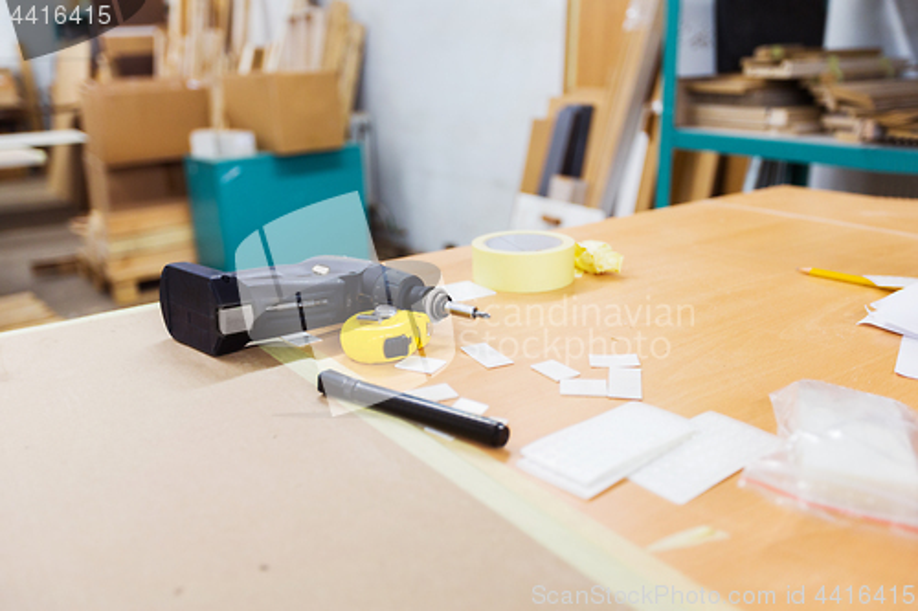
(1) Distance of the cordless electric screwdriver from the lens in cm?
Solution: The cordless electric screwdriver sits about 79.5 cm away.
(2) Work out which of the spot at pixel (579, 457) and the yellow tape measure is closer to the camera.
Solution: The spot at pixel (579, 457), it seems.
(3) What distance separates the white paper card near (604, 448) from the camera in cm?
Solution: About 63.6 cm.
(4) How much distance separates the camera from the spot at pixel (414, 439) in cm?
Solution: About 66.0 cm.
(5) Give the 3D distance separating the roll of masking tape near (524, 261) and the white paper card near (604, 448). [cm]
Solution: Roughly 30.9 cm.
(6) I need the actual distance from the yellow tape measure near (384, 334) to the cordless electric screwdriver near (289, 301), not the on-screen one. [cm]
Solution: 9.6 cm
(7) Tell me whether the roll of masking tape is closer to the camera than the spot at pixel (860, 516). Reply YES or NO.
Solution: NO
